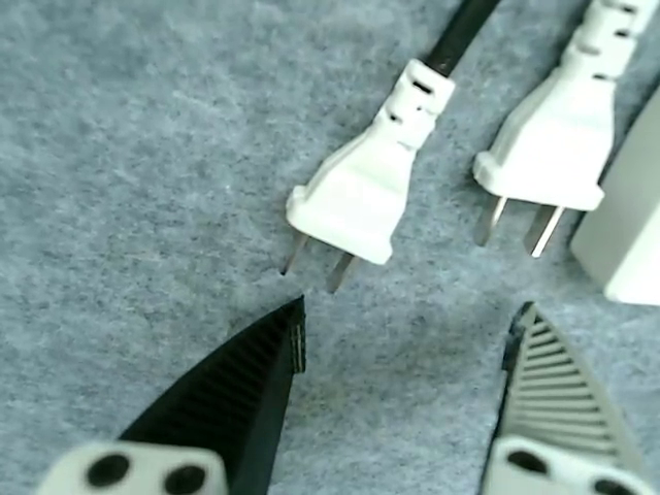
viewer distance to the spot at pixel <338, 27> (cm)	8.3
the spot at pixel <502, 130> camera distance (cm)	9.2
the spot at pixel <424, 117> distance to camera (cm)	8.6
